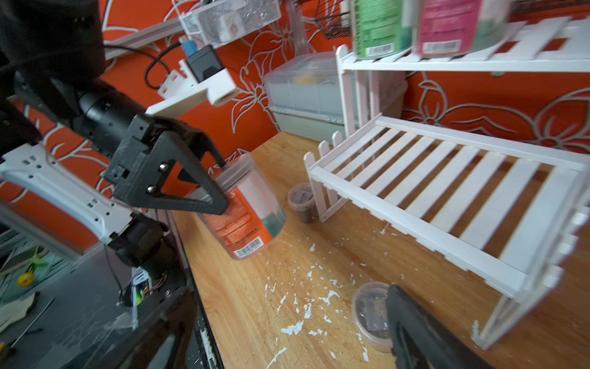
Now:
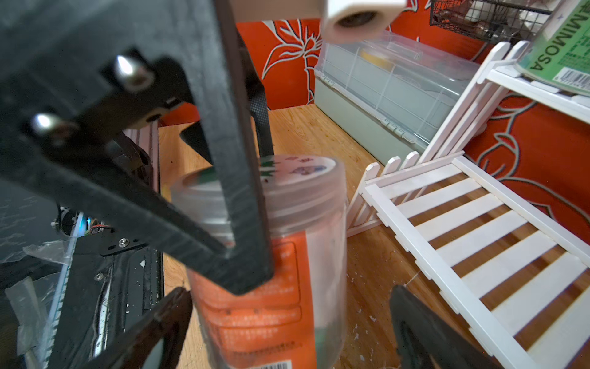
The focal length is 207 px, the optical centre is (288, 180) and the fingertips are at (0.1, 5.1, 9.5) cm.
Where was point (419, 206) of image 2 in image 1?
[354, 165]
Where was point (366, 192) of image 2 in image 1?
[312, 174]
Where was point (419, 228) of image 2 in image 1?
[353, 180]
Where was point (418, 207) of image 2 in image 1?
[353, 166]
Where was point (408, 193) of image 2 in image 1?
[345, 161]
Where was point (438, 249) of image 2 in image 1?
[367, 188]
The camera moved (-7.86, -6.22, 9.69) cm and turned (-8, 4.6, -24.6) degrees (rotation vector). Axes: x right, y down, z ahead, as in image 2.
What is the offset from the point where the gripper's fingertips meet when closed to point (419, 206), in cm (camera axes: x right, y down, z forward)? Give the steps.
Match in image 1: (354, 165)
Lens distortion: small
Corrected for the turn = (354, 165) rotated by (8, -4.6, 24.6) degrees = (343, 162)
Parallax in x = 343 - 419 = -76 px
Pixels from centre = 343 - 288 = 55 px
Depth = (focal length · move right - pixels from centre · move ahead) / parallax = (207 · (-7.86) - 55 · 9.69) / (-76) = (-1627.02 - 532.95) / (-76) = -2159.97 / (-76) = 28.4 cm
Right of the camera ≈ 18.1 cm
Down from the camera ≈ 3.4 cm
From the fingertips = (right, down, depth) - fingertips = (18.1, 3.4, 28.4) - (0.1, 5.1, 9.5) = (18.0, -1.7, 18.9) cm
If I closed now, would that point be between the fingertips? no
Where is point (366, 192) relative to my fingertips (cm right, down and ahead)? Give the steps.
Match in image 1: (312, 174)
Lens distortion: small
Corrected for the turn = (312, 174) rotated by (8, -4.6, 24.6) degrees = (302, 153)
Parallax in x = 302 - 366 = -64 px
Pixels from centre = 302 - 288 = 14 px
Depth = (focal length · move right - pixels from centre · move ahead) / parallax = (207 · (-7.86) - 14 · 9.69) / (-64) = (-1627.02 - 135.66) / (-64) = -1762.68 / (-64) = 27.5 cm
Right of the camera = (x - centre x) · depth / focal length = (366 - 288) · 27.5 / 207 = 10.4 cm
Down from the camera = (y - centre y) · depth / focal length = (192 - 180) · 27.5 / 207 = 1.6 cm
From the fingertips = (right, down, depth) - fingertips = (10.4, 1.6, 27.5) - (0.1, 5.1, 9.5) = (10.3, -3.5, 18.0) cm
If I closed now, would that point be between the fingertips? no
